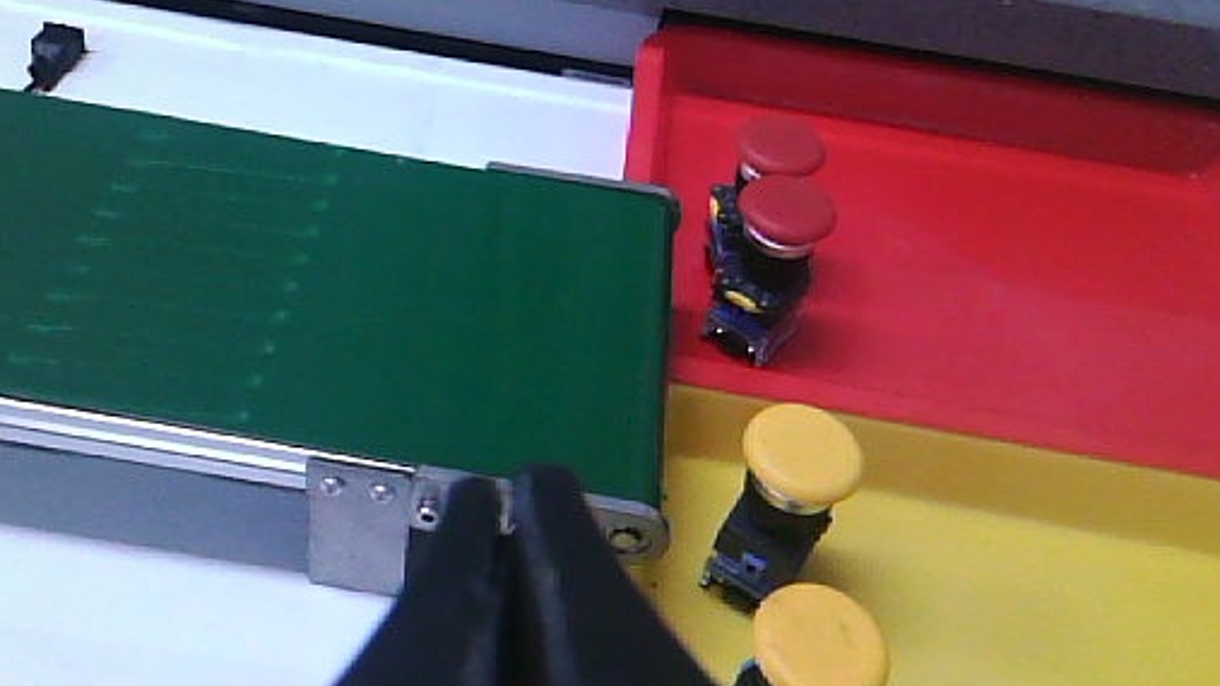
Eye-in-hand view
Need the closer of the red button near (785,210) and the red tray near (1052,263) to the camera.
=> the red button
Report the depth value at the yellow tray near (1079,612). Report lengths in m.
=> 0.429 m
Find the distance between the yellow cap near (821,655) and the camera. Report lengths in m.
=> 0.327 m
